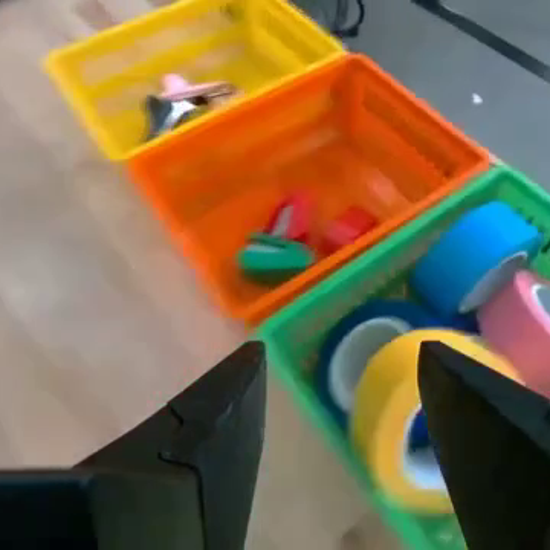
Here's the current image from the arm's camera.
Imagine arms parked at each side of the frame. Which arm, left or right, would need to stretch less to reach the pink roll at (544,339)? -> right
Which side of the blue roll at (474,251) would you tap to send it toward the middle of the picture, right or left? -> right
To shove the yellow roll at (393,405) toward the middle of the image, which side of it do you press on, right or left? -> right
